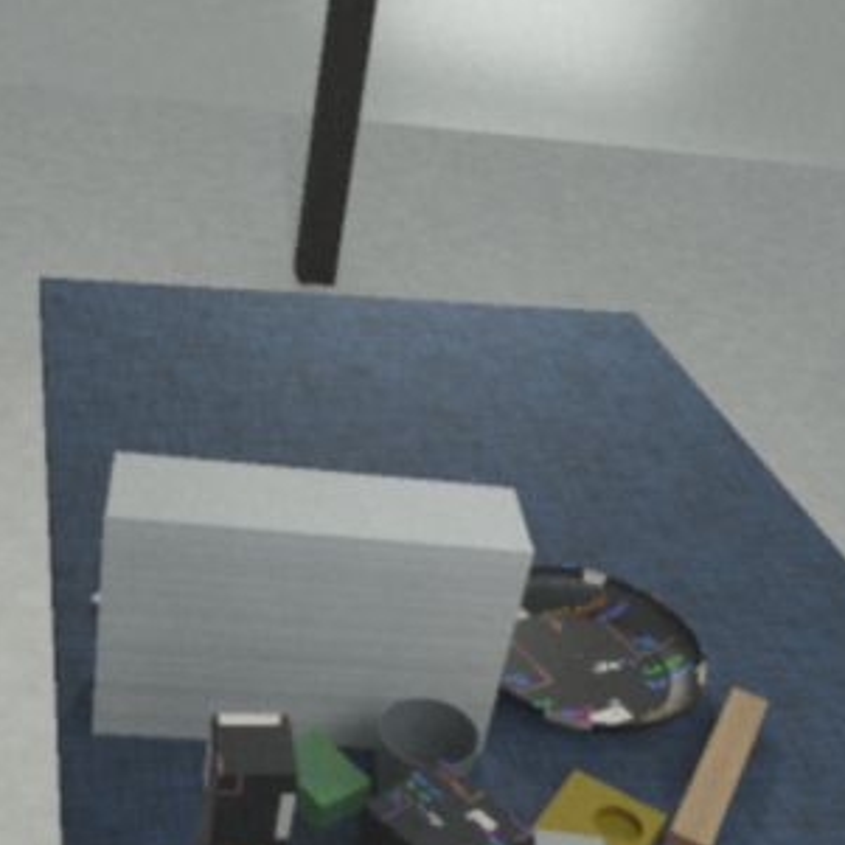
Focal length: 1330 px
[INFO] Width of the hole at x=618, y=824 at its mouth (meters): 0.032m
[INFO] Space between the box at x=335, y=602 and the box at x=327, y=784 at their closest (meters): 0.008m
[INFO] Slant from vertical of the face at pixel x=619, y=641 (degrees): 90°
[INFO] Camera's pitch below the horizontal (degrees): 28°
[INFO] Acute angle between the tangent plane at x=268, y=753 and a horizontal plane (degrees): 0°
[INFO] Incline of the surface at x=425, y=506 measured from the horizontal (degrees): 0°
